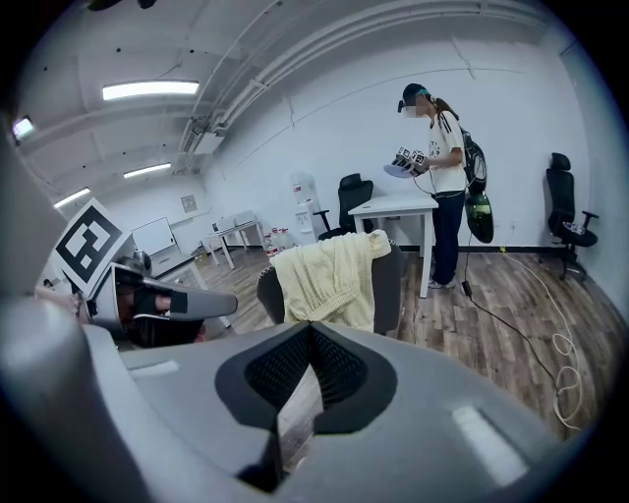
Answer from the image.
Operator: pixel (248, 157) or pixel (254, 228) nearer to camera
Robot: pixel (248, 157)
Operator: Which is the closer of the two, pixel (320, 278) or pixel (212, 125)?
Robot: pixel (320, 278)
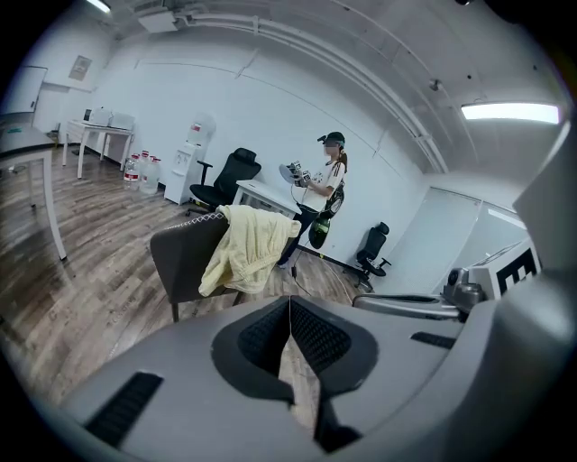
Operator: pixel (233, 114) or pixel (335, 272) nearer to camera
Robot: pixel (233, 114)
Operator: Which is the closer of the two, pixel (357, 290) or pixel (301, 227)?
Robot: pixel (301, 227)
